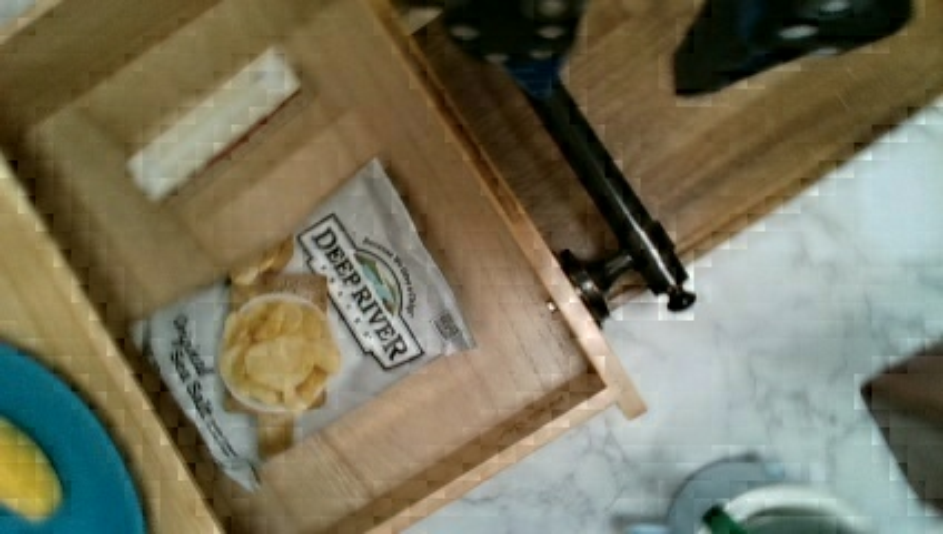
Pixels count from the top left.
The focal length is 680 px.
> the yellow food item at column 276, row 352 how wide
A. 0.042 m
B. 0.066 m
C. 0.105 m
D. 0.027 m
B. 0.066 m
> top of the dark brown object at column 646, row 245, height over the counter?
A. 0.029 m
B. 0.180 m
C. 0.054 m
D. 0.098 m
D. 0.098 m
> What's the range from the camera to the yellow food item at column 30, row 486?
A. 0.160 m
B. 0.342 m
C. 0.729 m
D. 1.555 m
B. 0.342 m
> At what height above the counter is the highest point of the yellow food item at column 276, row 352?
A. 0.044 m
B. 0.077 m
B. 0.077 m
